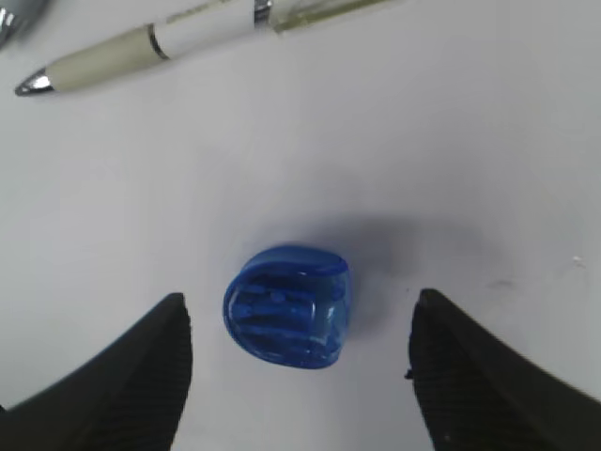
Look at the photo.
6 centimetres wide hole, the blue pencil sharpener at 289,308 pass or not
yes
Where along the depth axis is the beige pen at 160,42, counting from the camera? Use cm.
14.6
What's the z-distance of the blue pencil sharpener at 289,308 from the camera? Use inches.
5.8
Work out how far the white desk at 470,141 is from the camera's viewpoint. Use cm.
14.5
